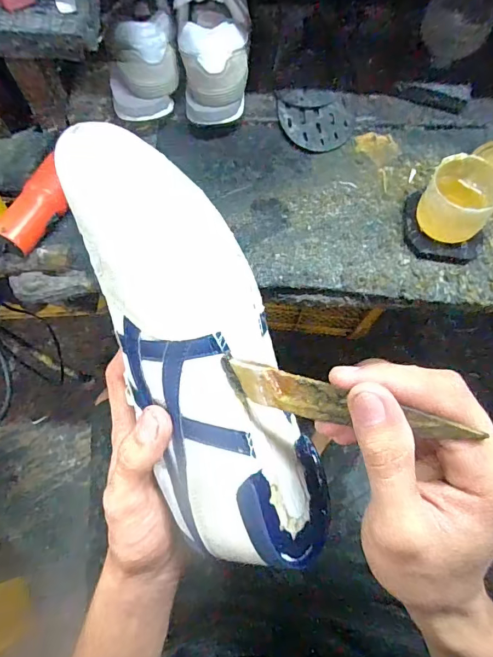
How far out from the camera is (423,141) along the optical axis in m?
0.52

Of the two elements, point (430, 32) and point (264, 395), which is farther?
point (430, 32)

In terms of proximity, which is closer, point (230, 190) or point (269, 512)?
point (269, 512)

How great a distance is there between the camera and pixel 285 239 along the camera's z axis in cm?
46.7

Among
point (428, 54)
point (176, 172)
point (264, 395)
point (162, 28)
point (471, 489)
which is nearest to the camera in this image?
point (471, 489)

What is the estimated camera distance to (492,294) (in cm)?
44.5

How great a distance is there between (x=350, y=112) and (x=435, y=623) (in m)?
0.52

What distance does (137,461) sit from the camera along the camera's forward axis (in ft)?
0.75

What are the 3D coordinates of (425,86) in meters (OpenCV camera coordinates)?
(0.218, -0.296, 0.520)

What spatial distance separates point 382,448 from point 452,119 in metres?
0.50

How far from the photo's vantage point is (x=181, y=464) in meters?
0.24

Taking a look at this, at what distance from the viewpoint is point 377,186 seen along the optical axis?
499 millimetres

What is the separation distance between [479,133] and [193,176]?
13.91 inches

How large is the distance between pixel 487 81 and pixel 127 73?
1.393 ft

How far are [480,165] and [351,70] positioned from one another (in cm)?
21.3

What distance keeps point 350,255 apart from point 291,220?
77 millimetres

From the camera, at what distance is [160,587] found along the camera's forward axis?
27.8 centimetres

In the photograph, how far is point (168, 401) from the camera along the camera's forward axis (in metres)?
0.23

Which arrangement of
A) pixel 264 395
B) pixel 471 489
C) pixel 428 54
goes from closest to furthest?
pixel 471 489 < pixel 264 395 < pixel 428 54

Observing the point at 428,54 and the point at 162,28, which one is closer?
the point at 162,28

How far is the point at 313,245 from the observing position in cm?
46.4

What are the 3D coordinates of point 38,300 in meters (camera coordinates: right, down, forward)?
(-0.228, -0.031, 0.465)

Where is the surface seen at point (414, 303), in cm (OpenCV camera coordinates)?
(18.1, -2.6, 45.5)
